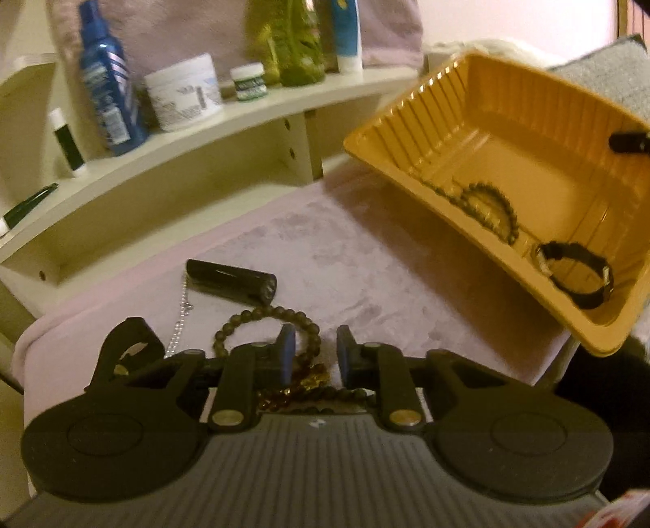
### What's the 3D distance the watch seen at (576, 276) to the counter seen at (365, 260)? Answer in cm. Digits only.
16.6

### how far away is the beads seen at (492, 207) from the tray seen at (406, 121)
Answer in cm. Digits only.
11.2

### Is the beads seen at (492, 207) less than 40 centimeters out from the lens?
yes

